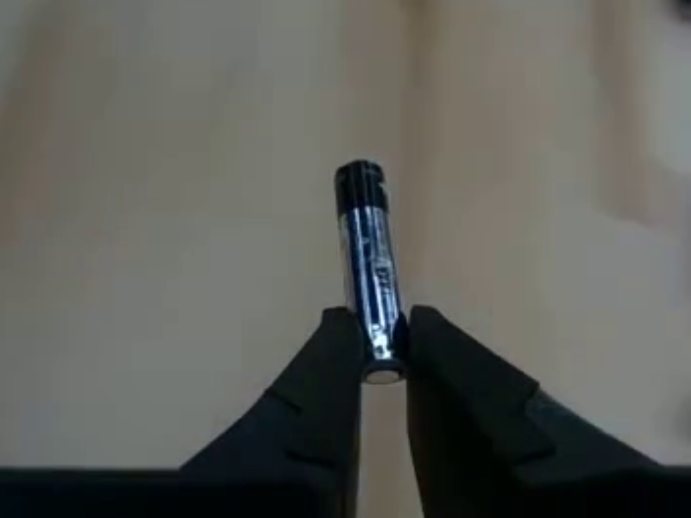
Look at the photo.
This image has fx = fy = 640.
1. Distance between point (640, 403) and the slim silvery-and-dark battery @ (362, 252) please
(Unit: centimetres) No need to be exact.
About 14 cm, straight-line.
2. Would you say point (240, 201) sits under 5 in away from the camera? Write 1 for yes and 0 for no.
0
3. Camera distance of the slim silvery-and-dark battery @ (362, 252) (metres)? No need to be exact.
Around 0.11 m.
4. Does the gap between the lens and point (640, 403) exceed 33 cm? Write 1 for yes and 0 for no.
0
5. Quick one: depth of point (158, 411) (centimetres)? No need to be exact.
I'd estimate 17 cm.
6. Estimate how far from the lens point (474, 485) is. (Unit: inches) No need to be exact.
About 3 in from the camera.
